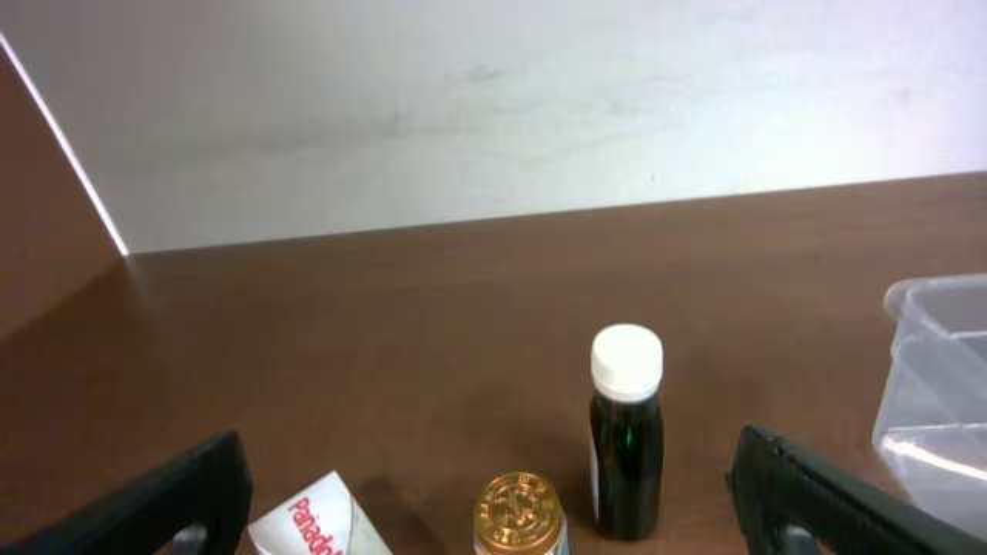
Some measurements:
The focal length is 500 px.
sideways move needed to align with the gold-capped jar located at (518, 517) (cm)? 1.2 to the right
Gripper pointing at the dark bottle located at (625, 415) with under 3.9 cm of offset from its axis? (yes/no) No
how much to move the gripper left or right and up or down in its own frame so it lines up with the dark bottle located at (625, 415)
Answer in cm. 5.6 to the right, 7.3 down
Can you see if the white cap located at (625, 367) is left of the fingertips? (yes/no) No
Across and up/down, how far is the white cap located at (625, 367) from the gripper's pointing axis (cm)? 5.5 to the right, 5.2 down
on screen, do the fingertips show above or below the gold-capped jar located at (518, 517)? Above
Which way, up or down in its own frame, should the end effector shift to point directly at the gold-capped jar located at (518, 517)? down
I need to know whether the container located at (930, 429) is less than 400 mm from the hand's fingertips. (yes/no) Yes
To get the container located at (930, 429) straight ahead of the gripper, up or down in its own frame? down
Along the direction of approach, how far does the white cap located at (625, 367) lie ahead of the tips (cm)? 9.9
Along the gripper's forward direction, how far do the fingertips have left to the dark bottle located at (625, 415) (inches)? 3.7
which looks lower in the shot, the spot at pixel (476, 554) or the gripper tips The spot at pixel (476, 554)
